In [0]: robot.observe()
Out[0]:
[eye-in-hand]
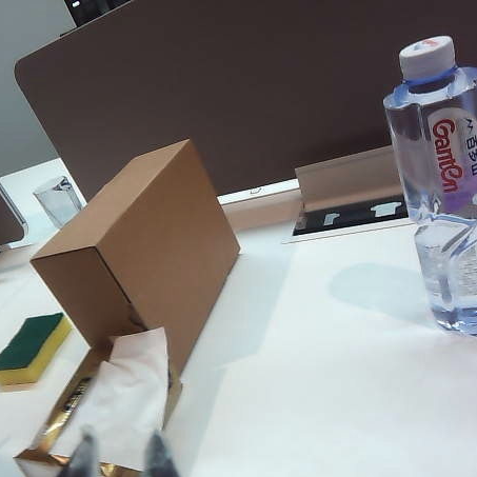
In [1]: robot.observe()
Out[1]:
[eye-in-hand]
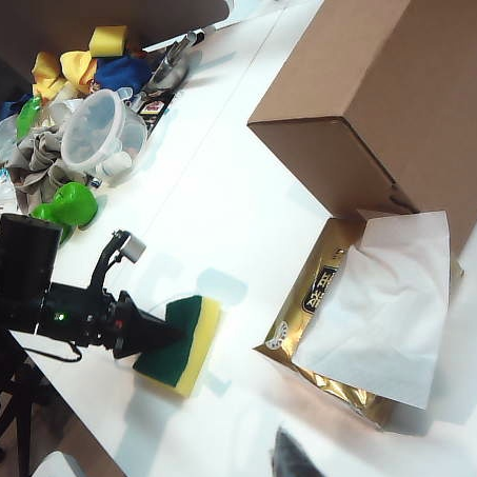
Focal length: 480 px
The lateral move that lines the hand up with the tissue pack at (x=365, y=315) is 14.1 centimetres to the right.
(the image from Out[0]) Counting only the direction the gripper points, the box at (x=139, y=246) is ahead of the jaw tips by 34.2 centimetres.
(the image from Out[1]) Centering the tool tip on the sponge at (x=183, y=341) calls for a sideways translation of 1.6 centimetres to the right.
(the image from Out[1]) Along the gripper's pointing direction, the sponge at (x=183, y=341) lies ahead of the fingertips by 32.4 centimetres.
